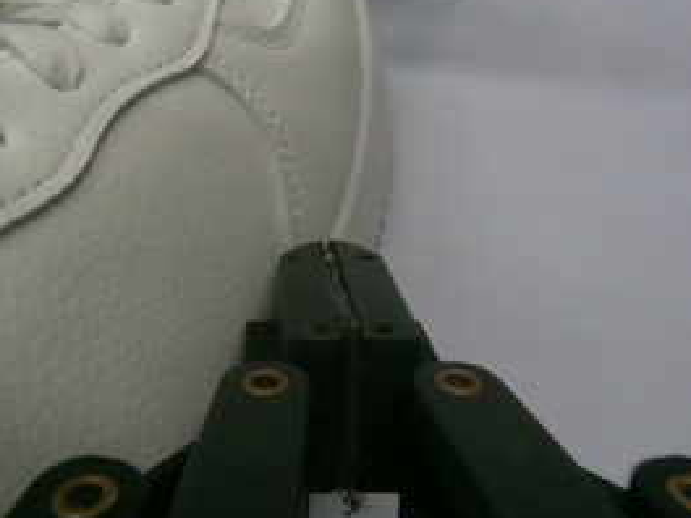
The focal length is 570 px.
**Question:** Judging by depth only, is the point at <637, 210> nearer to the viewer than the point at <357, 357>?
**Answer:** no

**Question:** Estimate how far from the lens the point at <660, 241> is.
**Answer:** The point at <660, 241> sits about 14.7 cm away.

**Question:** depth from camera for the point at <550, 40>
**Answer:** Approximately 17.8 cm.

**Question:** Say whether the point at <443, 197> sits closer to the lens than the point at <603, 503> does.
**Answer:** no

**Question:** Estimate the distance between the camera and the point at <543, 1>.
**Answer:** 18.5 cm.

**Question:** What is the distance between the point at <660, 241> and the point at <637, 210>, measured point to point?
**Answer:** ~1.0 cm

